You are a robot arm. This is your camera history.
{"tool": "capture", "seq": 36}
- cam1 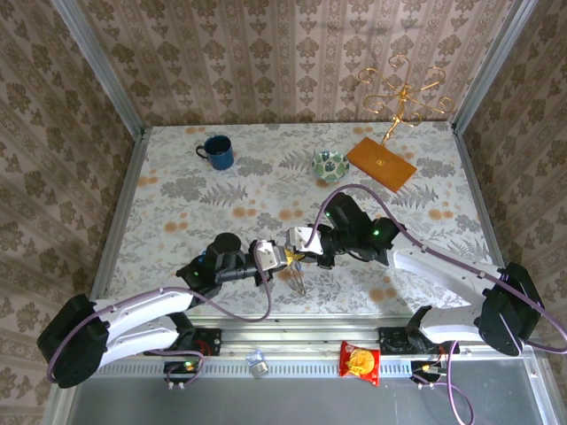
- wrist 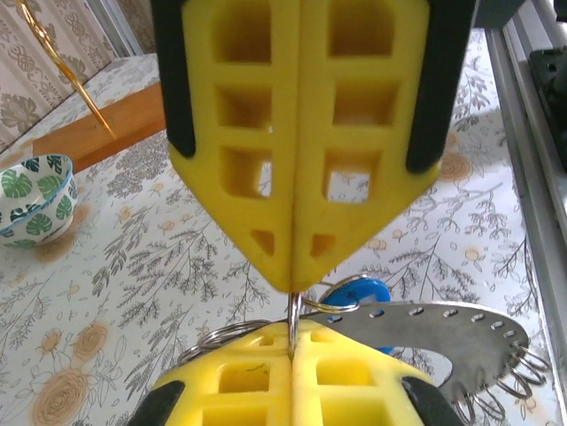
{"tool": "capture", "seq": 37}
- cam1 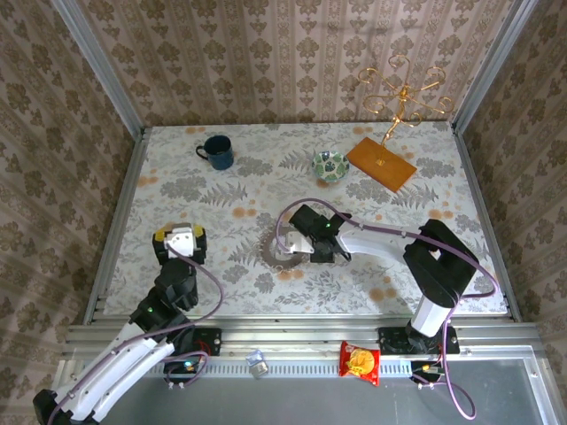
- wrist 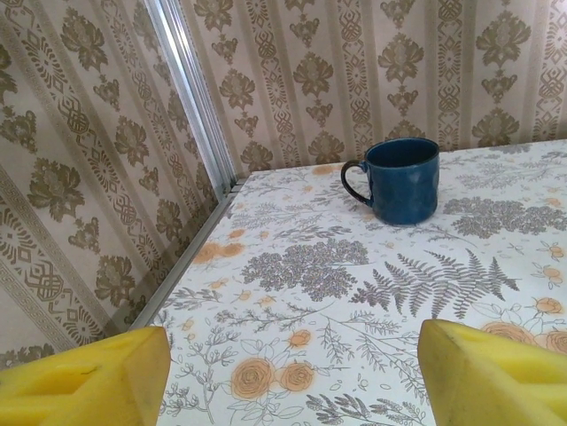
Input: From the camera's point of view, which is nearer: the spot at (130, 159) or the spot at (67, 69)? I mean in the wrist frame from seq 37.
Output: The spot at (67, 69)
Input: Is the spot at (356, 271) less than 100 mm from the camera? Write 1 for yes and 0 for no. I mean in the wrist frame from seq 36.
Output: 0
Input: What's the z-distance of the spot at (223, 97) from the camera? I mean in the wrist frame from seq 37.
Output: Approx. 644 mm
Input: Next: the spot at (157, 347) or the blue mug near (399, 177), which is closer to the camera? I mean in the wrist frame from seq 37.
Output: The spot at (157, 347)
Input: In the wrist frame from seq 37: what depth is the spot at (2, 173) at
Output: Approx. 329 mm
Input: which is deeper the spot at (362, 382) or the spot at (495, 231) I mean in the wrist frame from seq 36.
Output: The spot at (495, 231)
